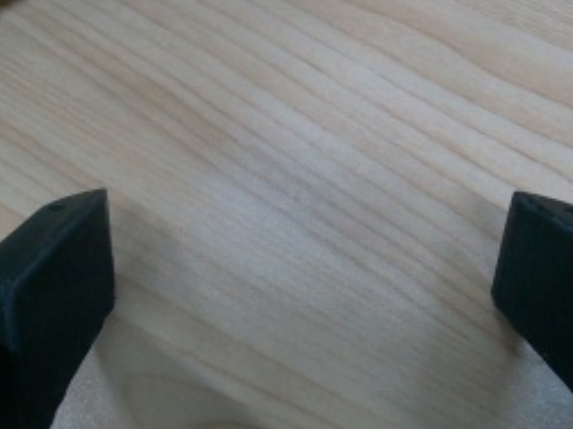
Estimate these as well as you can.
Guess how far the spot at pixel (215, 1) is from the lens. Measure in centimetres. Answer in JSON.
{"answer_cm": 13.9}
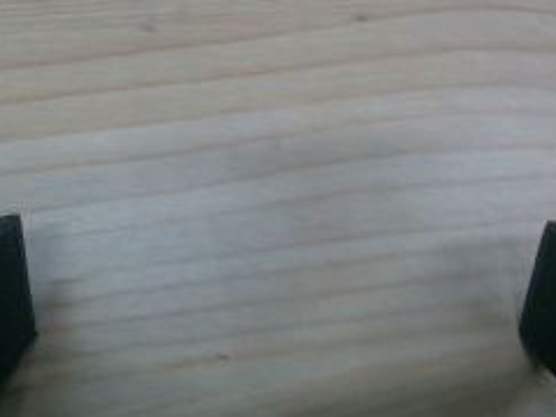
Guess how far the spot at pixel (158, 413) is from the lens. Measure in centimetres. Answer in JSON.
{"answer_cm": 8.8}
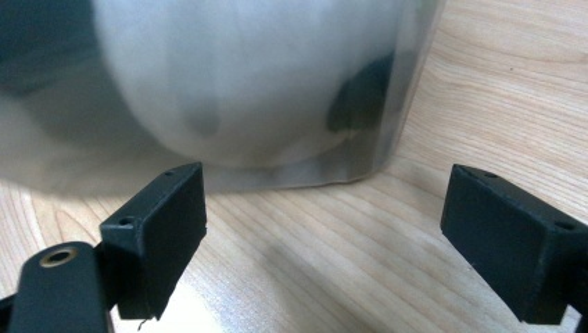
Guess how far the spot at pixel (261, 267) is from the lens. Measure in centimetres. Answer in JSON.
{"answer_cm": 12.2}
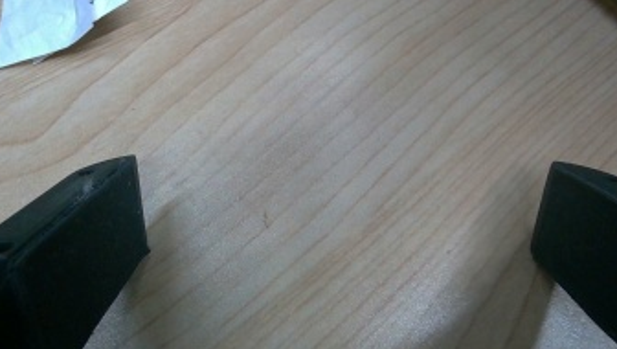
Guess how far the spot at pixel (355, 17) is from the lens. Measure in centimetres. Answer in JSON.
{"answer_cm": 12.4}
